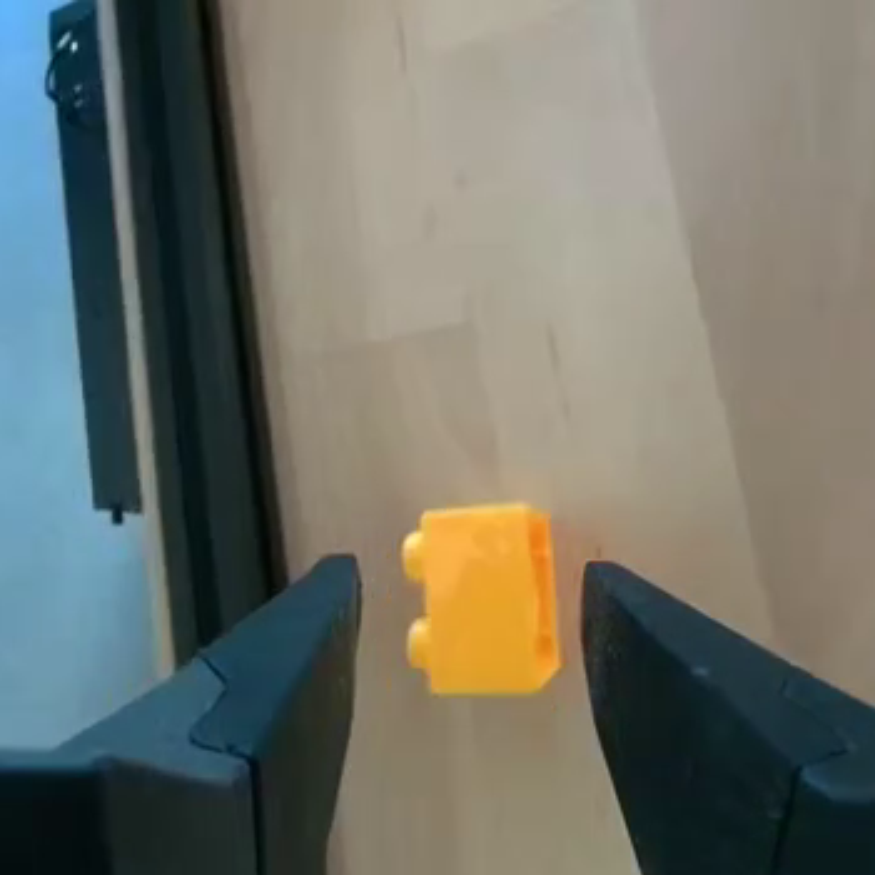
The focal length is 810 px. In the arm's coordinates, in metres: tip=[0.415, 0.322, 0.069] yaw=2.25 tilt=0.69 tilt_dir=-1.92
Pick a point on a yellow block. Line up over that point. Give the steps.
Yellow block: pixel (484, 599)
Going straight down, the gripper lands at: (528, 606)
Offset right in the image: about -0.007 m
Offset up in the image: about 0.002 m
Image right, in the arm's axes = (cos(yaw), sin(yaw)) = (cos(2.25), sin(2.25)) = (-0.628, 0.778)
Image up, in the arm's axes = (-sin(yaw), cos(yaw)) = (-0.778, -0.628)
Move = offset right * image right + offset up * image up = -0.007 * (-0.628, 0.778) + 0.002 * (-0.778, -0.628) = (0.003, -0.007) m
Target = tip + move = (0.415, 0.322) + (0.003, -0.007) = (0.418, 0.315) m
Distance to move = sqrt(0.003^2 + (-0.007)^2) = 0.008 m
Lined up before the move (within 0.02 m)? 0.008 < 0.02, so yes
